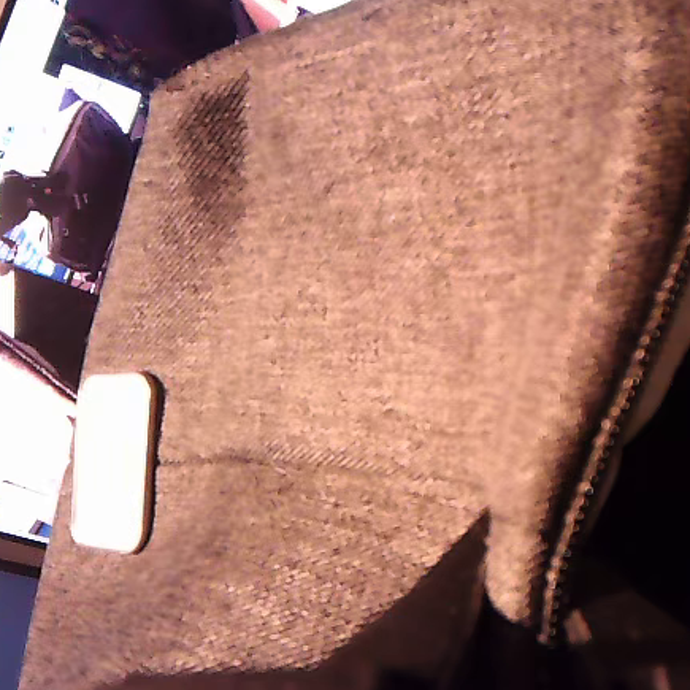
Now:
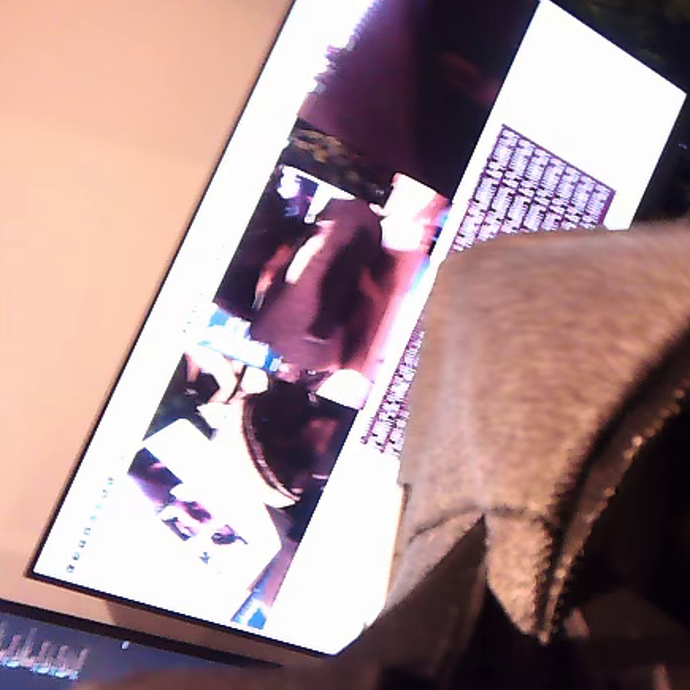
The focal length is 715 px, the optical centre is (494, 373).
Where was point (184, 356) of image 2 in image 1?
out of view
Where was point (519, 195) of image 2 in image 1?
hidden
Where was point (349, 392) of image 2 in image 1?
hidden
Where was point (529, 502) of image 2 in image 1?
moved
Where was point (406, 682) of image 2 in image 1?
on the gripper
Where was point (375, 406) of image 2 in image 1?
hidden
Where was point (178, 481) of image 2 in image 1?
out of view
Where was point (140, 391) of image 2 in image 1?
out of view
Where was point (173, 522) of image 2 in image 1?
out of view
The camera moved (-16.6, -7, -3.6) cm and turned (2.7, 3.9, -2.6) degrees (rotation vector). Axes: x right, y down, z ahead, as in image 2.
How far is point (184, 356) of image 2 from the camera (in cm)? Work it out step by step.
Same point in image 1: out of view, so can't triangulate
Depth by eye ~ 49.8 cm
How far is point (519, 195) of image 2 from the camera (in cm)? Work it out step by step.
Same point in image 1: hidden, so can't triangulate
Depth by eye ~ 56.7 cm
